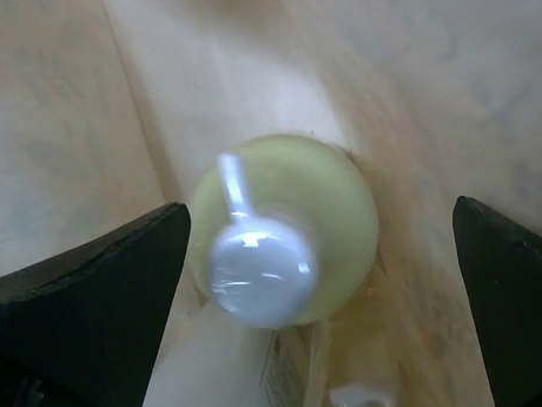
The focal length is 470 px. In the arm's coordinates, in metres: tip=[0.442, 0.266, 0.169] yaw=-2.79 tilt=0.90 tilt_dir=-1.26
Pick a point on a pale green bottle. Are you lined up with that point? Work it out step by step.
Pale green bottle: at (323, 185)
Spot straight below the gripper: (320, 207)
Gap right in the image ≈ 0.001 m
Gap up in the image ≈ 0.007 m
Image right, in the arm's axes = (cos(yaw), sin(yaw)) = (cos(-2.79), sin(-2.79)) = (-0.939, -0.344)
Image up, in the arm's axes = (-sin(yaw), cos(yaw)) = (0.344, -0.939)
Move = gap right * image right + gap up * image up = 0.001 * (-0.939, -0.344) + 0.007 * (0.344, -0.939) = (0.001, -0.007) m
Target = tip + move = (0.442, 0.266) + (0.001, -0.007) = (0.443, 0.259) m
Distance to move = sqrt(0.001^2 + (-0.007)^2) = 0.007 m
Lined up (within 0.02 m)? 0.007 < 0.02, so yes
